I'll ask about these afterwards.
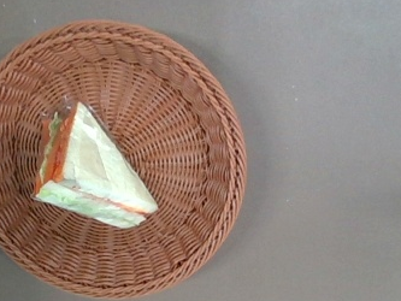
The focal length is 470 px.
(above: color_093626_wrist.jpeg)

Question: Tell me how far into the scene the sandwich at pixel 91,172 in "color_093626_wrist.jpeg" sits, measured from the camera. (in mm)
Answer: 424 mm.

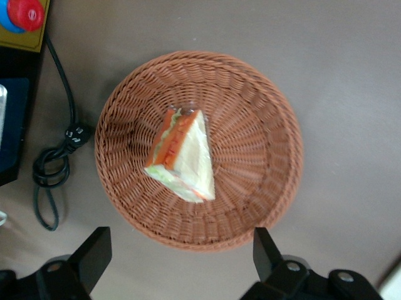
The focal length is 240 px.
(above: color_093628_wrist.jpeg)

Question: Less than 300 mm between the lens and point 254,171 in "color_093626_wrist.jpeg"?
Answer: Nope.

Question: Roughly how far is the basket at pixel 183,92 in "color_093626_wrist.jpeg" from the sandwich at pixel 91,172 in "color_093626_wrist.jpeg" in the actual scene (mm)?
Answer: 135 mm.

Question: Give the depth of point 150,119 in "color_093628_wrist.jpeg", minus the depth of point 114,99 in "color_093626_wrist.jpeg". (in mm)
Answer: -126 mm.

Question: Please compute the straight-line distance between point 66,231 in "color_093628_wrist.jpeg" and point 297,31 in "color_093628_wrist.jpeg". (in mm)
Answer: 526 mm.

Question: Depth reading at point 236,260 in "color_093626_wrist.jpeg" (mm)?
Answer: 554 mm.

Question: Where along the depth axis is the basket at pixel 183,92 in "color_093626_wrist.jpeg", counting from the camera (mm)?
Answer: 496 mm.

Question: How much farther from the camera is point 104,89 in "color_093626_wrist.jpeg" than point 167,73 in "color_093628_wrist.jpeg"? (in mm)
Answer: 170 mm.

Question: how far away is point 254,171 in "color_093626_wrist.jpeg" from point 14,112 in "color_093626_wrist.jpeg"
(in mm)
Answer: 273 mm.

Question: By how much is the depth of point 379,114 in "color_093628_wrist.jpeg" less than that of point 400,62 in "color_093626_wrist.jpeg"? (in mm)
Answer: 164 mm.

